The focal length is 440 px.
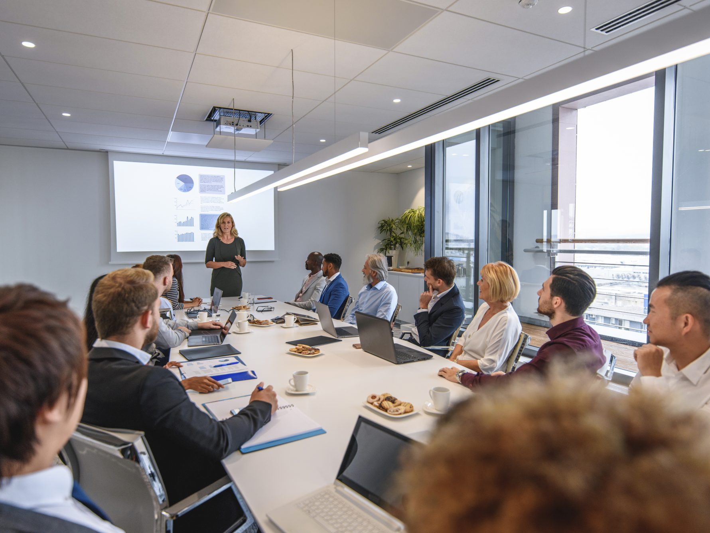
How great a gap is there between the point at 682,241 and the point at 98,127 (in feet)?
20.1

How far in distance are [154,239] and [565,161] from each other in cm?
598

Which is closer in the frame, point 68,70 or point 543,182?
point 68,70

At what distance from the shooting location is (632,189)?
3.74m

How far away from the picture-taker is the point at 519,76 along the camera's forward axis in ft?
12.6

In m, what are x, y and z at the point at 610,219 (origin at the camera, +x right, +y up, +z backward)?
(2.27, 0.42, -3.95)

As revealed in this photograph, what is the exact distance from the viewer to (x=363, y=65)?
11.7 ft

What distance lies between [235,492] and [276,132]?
491cm

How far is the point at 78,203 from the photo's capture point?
21.9 feet

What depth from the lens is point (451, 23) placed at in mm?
2905

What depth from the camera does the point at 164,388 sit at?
51.1 inches

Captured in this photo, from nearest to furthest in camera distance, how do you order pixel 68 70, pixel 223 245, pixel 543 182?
pixel 68 70 → pixel 543 182 → pixel 223 245

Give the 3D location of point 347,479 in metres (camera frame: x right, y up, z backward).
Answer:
(-0.02, -0.58, -1.20)

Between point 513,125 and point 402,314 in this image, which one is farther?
point 402,314

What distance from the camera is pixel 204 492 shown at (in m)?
1.37

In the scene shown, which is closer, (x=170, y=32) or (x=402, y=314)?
(x=170, y=32)

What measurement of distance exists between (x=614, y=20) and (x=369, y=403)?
294 cm

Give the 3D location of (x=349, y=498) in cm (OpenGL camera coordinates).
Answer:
(-2, -61, -116)

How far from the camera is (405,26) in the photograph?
2.94m

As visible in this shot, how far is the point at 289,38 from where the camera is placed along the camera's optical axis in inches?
121

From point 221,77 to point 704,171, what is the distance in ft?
12.4

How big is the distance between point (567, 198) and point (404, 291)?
3593mm

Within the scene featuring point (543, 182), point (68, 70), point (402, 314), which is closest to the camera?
point (68, 70)
